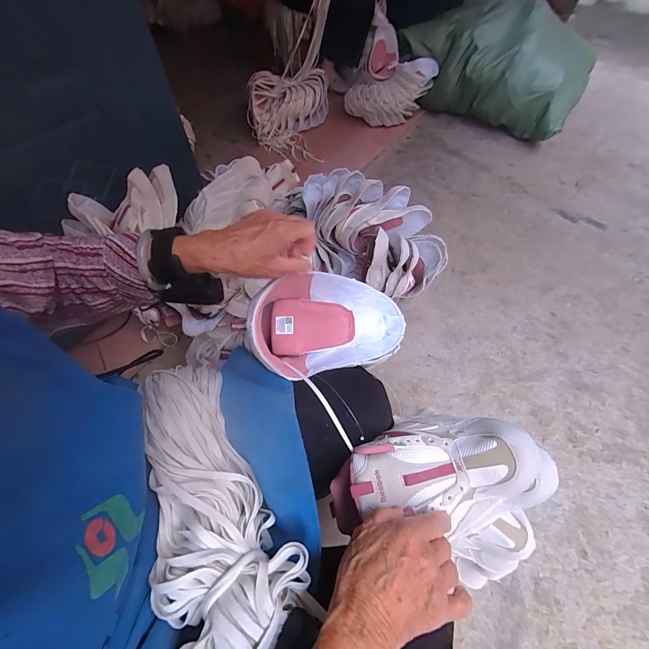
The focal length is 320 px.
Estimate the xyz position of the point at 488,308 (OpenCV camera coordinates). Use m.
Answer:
(0.520, -0.050, 1.015)

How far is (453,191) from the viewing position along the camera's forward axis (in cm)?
134.3

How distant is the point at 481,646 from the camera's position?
23.35 inches

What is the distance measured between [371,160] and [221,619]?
1.56 meters

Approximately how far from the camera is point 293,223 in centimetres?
35.2

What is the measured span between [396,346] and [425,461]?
6.37 inches

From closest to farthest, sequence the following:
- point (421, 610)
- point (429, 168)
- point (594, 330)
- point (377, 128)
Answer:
point (421, 610), point (594, 330), point (429, 168), point (377, 128)

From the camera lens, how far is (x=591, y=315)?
1018 mm

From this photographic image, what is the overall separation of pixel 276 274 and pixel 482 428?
28.9 centimetres

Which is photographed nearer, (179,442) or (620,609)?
(179,442)

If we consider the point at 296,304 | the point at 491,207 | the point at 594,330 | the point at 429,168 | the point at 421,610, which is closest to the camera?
the point at 421,610

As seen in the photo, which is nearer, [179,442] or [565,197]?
[179,442]

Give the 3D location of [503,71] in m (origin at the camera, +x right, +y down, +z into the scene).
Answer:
(0.769, -1.091, 1.380)

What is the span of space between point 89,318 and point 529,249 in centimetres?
130.9

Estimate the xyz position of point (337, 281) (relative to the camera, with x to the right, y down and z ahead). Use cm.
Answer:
(1.8, -5.9, 44.4)

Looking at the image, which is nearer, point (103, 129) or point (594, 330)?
point (103, 129)

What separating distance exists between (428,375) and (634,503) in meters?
0.53

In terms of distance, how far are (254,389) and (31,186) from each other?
2.136 ft

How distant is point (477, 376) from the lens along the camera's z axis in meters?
0.89

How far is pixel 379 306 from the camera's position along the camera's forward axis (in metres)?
0.48

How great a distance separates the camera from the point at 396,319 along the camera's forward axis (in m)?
0.48

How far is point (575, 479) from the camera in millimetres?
751

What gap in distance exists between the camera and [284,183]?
3.386 ft
